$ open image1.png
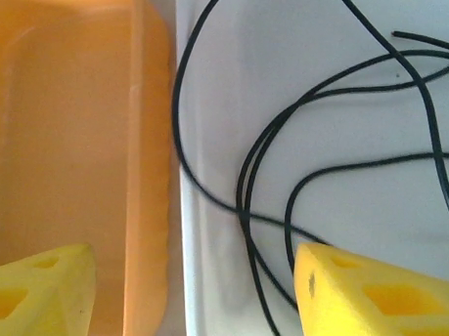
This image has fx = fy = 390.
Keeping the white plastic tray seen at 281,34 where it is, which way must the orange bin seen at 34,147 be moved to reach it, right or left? Right.
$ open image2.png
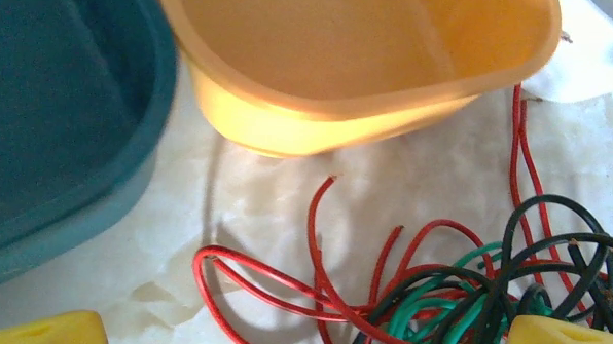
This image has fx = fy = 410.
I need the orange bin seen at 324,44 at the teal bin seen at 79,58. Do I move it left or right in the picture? Left.
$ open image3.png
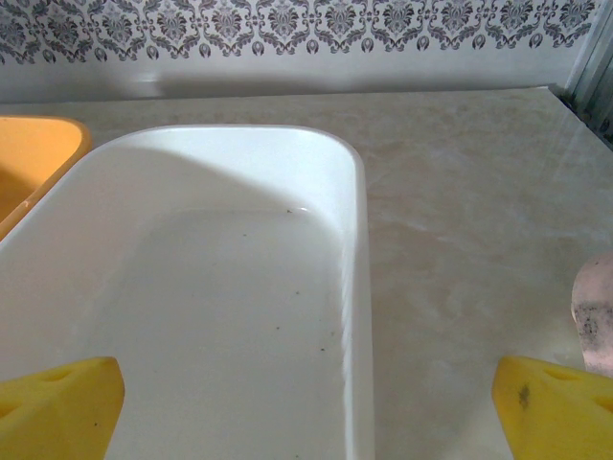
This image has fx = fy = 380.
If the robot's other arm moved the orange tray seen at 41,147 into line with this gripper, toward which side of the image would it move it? Right.
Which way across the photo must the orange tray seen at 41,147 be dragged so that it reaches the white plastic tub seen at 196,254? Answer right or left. Right.
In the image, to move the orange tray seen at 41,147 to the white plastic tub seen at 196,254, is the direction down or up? Down.
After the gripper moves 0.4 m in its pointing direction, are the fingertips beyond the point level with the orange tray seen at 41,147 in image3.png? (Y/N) Y.
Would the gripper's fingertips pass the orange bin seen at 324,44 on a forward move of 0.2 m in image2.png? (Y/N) Y.
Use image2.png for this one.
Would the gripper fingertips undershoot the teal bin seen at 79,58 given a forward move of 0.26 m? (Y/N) N.
